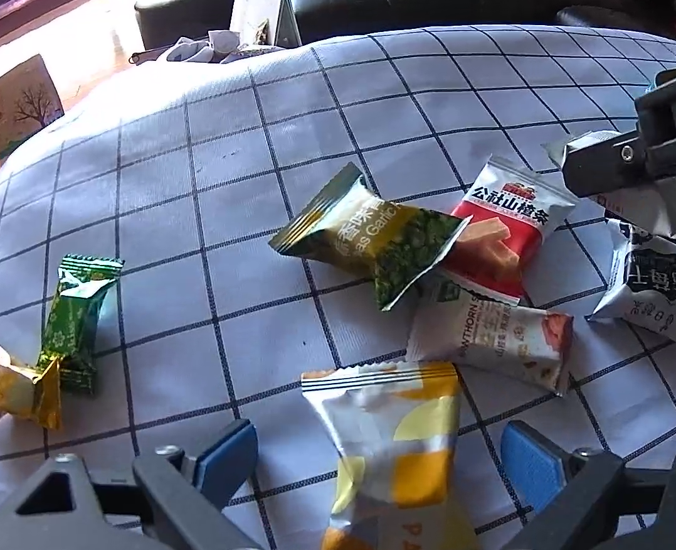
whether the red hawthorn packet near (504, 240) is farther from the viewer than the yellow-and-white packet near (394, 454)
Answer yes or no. yes
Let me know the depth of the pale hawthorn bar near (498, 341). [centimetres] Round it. About 16 centimetres from the camera.
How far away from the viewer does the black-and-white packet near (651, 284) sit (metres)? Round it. Approximately 0.16 metres.
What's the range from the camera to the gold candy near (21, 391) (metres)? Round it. About 0.15 metres.
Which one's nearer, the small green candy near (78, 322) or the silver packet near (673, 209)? The closer one is the silver packet.
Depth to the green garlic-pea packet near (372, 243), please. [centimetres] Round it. That's 17 centimetres.
